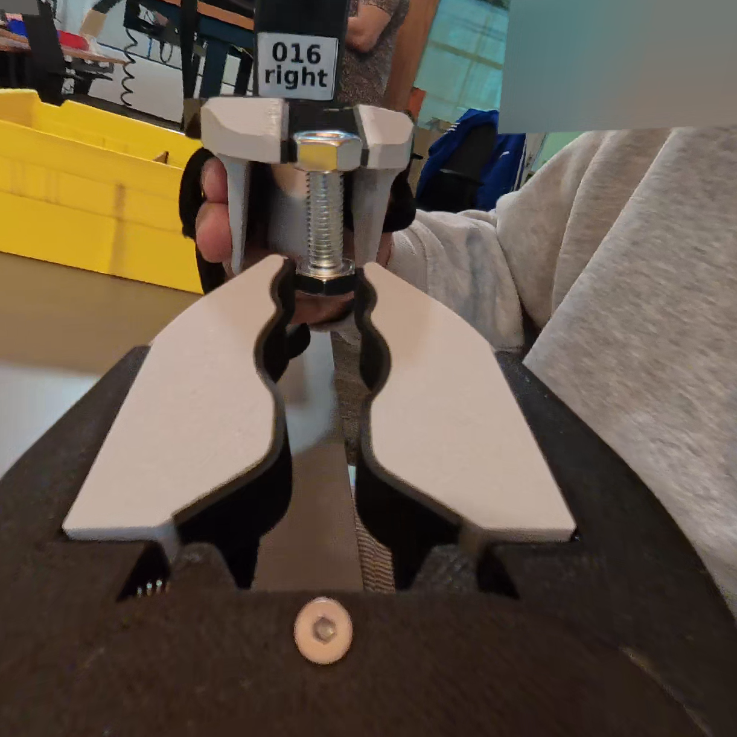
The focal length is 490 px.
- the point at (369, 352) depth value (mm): 102
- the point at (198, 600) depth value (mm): 55
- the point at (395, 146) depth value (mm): 124
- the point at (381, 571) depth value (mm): 234
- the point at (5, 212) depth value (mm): 330
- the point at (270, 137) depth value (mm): 110
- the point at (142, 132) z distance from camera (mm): 484
